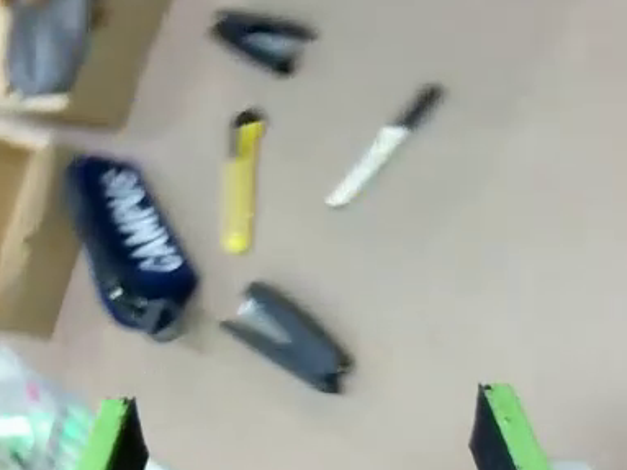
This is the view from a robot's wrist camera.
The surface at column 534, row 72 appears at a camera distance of 45.7cm.
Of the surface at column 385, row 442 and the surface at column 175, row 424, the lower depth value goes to the surface at column 385, row 442.
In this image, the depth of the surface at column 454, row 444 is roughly 42.5cm.
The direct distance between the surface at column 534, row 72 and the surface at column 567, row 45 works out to 3.8cm.
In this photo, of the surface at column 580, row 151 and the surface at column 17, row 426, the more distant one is the surface at column 17, row 426.
